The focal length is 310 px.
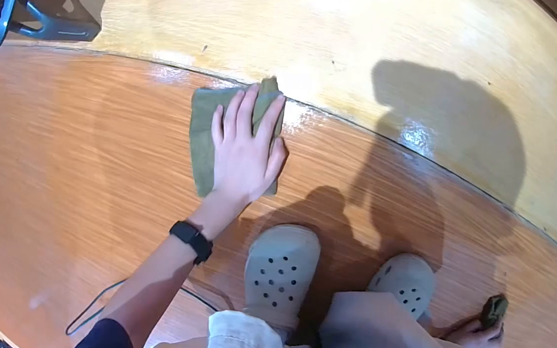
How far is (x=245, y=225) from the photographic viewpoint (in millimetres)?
458

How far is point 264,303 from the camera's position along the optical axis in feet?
1.327

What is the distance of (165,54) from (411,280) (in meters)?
0.478

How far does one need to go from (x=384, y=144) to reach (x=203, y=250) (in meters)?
0.272

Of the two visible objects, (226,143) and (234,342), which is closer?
(234,342)

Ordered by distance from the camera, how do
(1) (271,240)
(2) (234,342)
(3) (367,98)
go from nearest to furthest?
(2) (234,342) → (3) (367,98) → (1) (271,240)

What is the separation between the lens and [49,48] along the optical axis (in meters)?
0.427

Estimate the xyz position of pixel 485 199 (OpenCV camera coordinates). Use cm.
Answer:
(31.2, 2.3, 38.5)

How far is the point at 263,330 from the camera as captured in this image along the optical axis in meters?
0.150

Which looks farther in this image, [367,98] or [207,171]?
[207,171]

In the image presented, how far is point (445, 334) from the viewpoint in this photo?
1.460ft

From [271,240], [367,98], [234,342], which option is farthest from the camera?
[271,240]

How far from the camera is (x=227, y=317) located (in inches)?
6.18

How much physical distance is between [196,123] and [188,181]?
9.3 cm

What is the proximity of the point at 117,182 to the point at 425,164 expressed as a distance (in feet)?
1.578

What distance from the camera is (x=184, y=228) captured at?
360mm

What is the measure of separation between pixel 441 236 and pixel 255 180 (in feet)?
0.946

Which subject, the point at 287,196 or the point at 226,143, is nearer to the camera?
the point at 226,143

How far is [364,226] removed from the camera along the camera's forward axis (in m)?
0.423

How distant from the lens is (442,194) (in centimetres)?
39.4

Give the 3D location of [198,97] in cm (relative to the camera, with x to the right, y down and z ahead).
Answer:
(-10.7, -10.7, 39.9)

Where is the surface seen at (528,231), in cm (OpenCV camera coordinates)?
(43.0, 7.2, 38.6)

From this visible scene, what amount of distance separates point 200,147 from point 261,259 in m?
0.179
